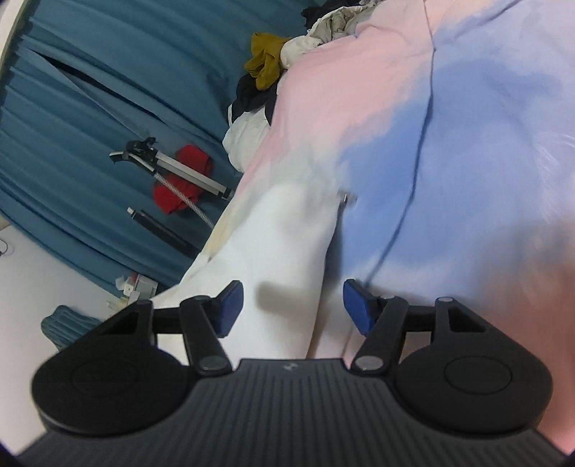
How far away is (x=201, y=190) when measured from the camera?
1.46 metres

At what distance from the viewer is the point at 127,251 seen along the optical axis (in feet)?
5.47

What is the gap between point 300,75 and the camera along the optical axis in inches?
15.40

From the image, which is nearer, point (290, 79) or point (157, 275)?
point (290, 79)

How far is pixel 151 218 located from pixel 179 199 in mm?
280

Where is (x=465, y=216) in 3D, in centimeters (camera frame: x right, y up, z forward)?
(10.5, 0.6, 13.9)

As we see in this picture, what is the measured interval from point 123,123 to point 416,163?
1.63 metres

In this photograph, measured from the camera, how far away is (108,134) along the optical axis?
1272mm

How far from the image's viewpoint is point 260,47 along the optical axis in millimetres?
975

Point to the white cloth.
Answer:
(284, 252)

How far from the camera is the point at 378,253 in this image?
0.18 metres

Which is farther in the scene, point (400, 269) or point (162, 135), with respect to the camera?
point (162, 135)

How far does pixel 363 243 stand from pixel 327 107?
19.6 centimetres

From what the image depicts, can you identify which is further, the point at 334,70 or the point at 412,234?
the point at 334,70

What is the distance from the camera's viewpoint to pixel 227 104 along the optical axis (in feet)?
4.30

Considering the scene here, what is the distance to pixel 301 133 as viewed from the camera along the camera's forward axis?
1.111 ft

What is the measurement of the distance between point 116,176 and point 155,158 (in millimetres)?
480

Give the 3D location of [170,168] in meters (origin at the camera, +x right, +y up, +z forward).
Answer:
(-0.619, 0.295, 1.243)
